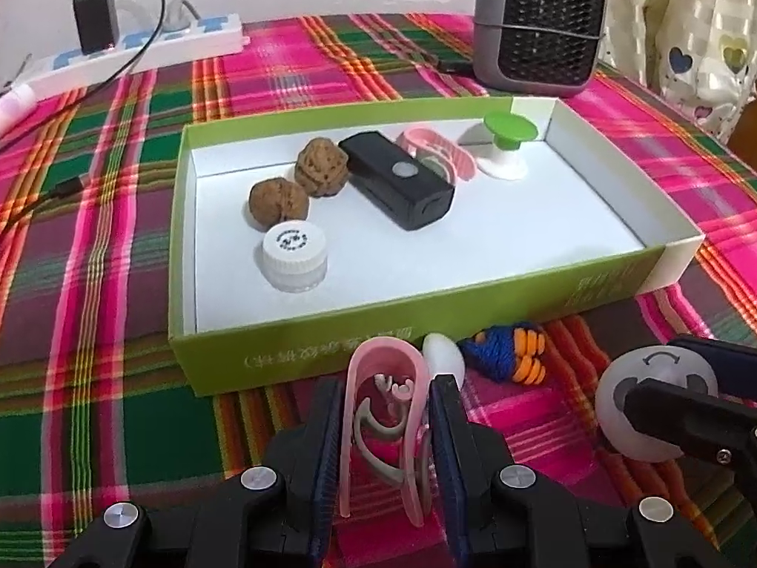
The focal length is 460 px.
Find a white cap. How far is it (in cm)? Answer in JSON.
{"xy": [294, 252], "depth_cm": 17.9}
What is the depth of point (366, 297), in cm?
19.1
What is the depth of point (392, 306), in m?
0.143
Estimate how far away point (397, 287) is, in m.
0.197
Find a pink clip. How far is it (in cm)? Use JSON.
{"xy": [382, 408], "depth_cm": 12.6}
